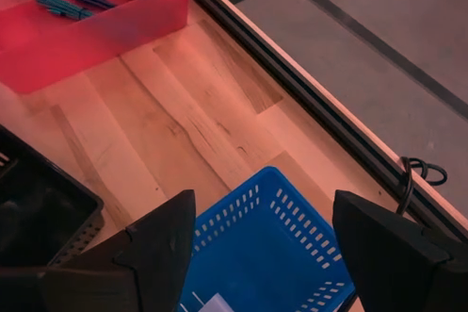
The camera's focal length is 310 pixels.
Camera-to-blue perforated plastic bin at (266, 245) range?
11.3 in

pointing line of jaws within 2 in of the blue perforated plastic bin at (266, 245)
no

